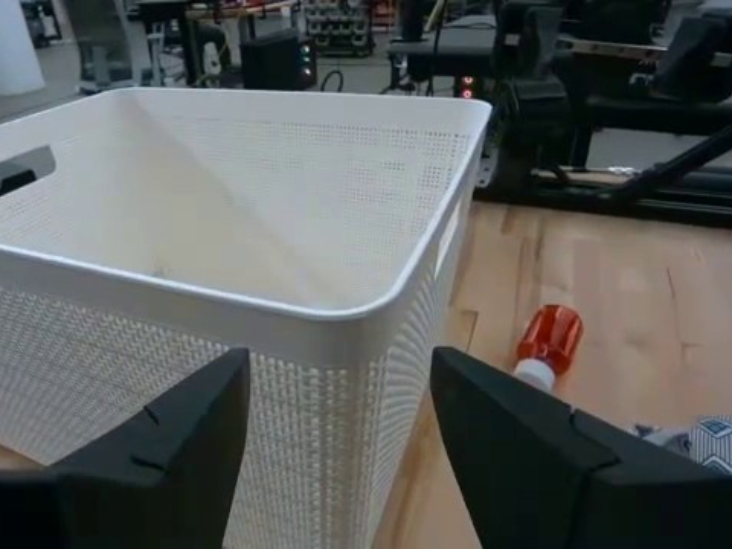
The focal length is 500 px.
In the wrist view, how should the gripper be shifted to sit in line with the white cap seen at (532, 371)?
174 mm to the right / 145 mm down
How far forward of the tool tip is the white basket seen at (241, 218), along the tool axis?
403 mm
Before grasping the white basket seen at (241, 218), should you move the gripper right? (yes/no)
No
What's the along-axis gap between the gripper tips and the white cap seen at (532, 371)?
244 mm
Along the approach direction, how far must the gripper still advance to reach the red bottle seen at (554, 334)?
284 mm
Looking at the image, how far left or right of the fingertips is the red bottle seen at (554, 334)?
208 mm to the right
